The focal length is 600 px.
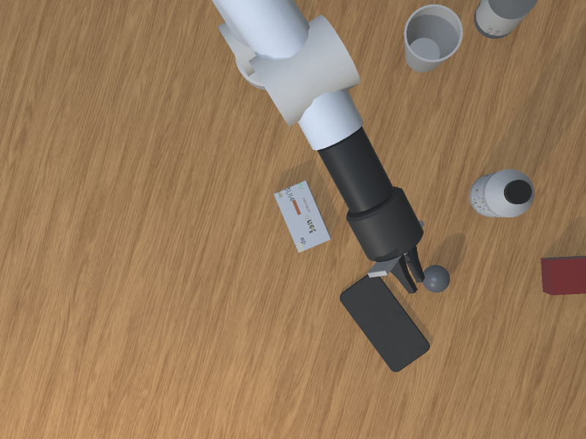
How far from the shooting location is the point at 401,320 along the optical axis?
34.39 inches

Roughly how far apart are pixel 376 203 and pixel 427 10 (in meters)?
0.34

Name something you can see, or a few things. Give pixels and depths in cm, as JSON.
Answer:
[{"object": "cup", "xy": [431, 36], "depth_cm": 86.3}, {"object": "ball", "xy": [436, 279], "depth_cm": 83.8}, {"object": "box", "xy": [302, 216], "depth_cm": 87.3}, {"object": "phone", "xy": [384, 322], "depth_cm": 87.6}]

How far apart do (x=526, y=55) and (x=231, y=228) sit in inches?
19.67

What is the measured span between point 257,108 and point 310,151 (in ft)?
0.34

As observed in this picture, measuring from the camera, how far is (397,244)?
0.59 metres

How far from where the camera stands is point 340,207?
888 mm

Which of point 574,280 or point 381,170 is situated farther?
point 574,280

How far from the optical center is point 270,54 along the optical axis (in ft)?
1.77

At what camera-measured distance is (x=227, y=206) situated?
90.4 centimetres

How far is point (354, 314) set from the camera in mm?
879

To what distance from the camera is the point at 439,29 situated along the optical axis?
831 mm

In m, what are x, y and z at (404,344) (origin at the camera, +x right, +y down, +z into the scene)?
(0.164, 0.183, 0.873)

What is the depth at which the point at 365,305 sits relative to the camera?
878 mm

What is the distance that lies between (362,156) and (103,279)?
20.60 inches

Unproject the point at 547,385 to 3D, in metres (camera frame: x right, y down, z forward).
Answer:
(0.369, 0.240, 0.863)

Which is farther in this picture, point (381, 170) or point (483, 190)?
point (483, 190)

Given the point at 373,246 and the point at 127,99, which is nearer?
the point at 373,246
